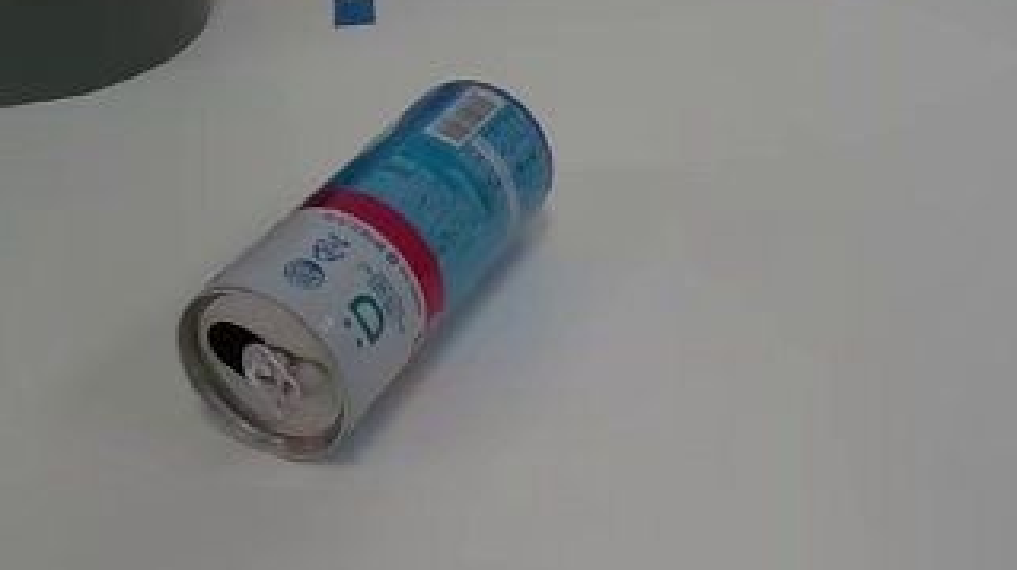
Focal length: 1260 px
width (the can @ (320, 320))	48 mm
